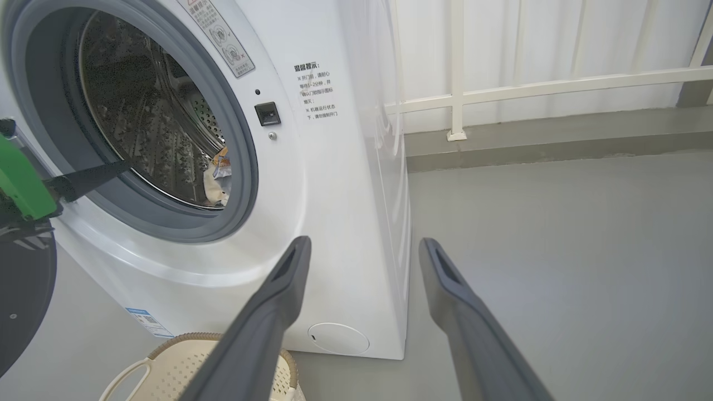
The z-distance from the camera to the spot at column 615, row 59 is 33.4 in.
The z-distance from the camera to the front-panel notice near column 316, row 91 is 9.1 in.
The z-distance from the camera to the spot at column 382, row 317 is 15.4 in.
